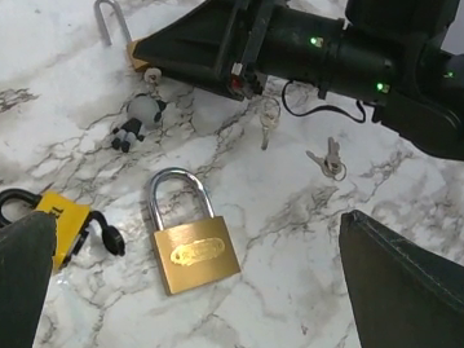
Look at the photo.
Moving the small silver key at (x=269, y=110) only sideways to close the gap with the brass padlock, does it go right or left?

left

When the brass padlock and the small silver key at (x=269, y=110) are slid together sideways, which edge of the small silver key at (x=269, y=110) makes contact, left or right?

left

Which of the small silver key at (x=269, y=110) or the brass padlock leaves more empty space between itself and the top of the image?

the brass padlock

